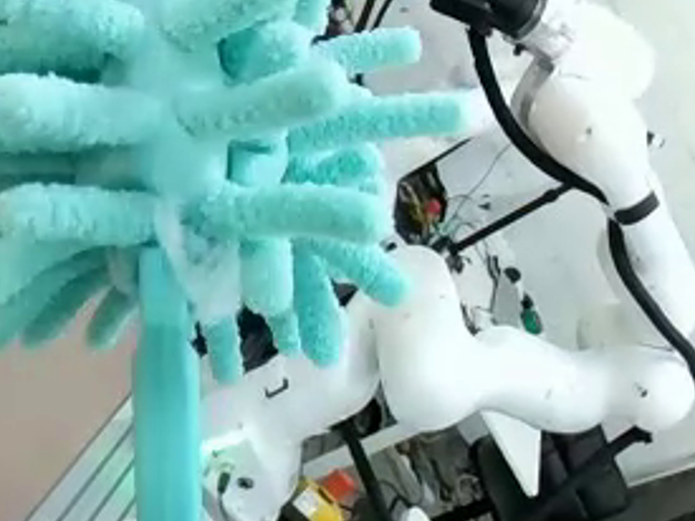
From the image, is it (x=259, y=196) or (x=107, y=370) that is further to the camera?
(x=107, y=370)

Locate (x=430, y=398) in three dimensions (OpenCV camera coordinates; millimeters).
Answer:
(96, 153, 1032)

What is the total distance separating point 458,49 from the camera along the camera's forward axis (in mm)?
3378

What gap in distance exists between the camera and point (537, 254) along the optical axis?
3.79 meters

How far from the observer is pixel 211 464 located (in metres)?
1.15

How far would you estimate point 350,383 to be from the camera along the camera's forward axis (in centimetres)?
111.6

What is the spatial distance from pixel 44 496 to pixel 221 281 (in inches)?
26.68

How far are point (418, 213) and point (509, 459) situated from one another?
73.7cm

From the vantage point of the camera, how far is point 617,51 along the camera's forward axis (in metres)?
1.00

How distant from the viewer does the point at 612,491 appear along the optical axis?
10.690 ft

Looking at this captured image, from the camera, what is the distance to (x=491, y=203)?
3.43 meters

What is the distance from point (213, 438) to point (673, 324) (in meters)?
0.60

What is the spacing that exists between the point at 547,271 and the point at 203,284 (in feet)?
12.49

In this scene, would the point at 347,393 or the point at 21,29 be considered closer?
the point at 21,29

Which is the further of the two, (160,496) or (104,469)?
(104,469)

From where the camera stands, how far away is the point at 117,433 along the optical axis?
85.3 cm

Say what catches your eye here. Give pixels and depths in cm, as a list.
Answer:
- teal duster (155, 54): 11.5 cm

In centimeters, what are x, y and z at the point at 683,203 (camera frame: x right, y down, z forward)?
(142.9, -26.9, 373.1)
